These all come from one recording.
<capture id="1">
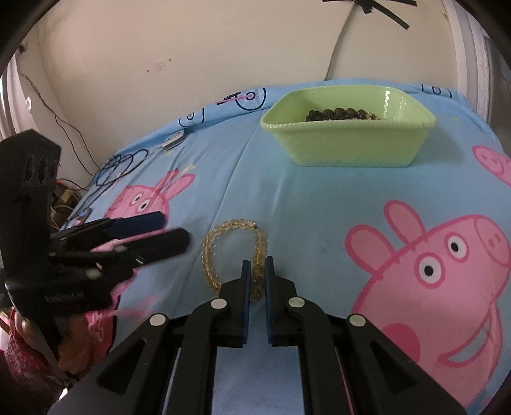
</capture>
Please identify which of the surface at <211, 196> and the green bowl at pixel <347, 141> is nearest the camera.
The green bowl at pixel <347, 141>.
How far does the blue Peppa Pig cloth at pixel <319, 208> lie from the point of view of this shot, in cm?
About 15.0 cm.
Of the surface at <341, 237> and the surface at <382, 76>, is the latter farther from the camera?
Yes.
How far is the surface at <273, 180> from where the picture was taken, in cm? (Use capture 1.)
About 19.2 cm.
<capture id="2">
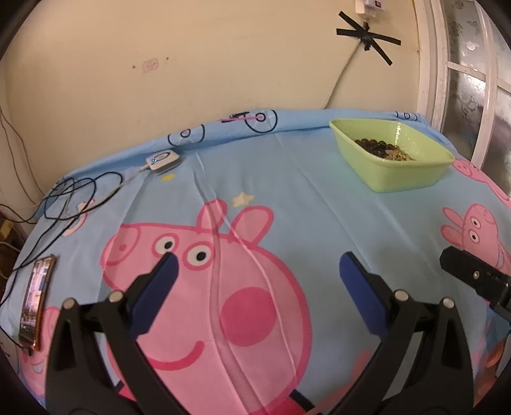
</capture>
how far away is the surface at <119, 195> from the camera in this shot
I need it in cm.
About 28.2 cm.
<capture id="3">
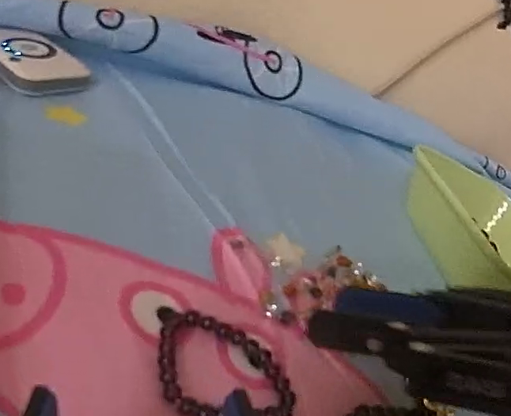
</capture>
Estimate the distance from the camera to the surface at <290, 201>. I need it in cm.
About 32.7 cm.
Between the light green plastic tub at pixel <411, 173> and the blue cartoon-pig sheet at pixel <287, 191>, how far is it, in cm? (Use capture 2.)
About 16.0 cm.
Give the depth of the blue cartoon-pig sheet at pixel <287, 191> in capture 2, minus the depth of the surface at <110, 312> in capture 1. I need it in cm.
9.5 cm.
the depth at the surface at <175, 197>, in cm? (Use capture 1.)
About 23.7 cm.
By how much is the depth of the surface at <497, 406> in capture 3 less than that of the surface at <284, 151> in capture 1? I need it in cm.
7.5 cm.
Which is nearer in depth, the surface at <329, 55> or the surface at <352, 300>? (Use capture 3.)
The surface at <352, 300>.
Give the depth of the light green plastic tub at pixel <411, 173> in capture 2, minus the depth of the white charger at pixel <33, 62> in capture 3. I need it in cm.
-11.9 cm.
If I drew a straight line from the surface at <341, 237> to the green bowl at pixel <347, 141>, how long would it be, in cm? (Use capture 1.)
About 8.1 cm.
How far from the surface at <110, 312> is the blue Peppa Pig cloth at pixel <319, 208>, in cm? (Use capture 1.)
About 22.2 cm.
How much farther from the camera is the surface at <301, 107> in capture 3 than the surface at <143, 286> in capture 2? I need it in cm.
39.8 cm.
